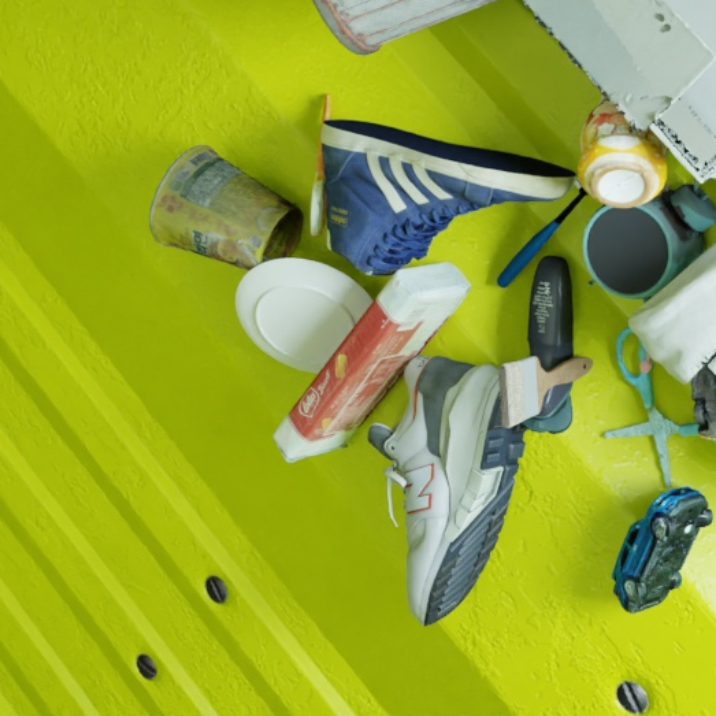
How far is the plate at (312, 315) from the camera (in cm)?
110.9
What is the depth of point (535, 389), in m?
0.955
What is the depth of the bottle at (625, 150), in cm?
90.7
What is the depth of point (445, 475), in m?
1.036
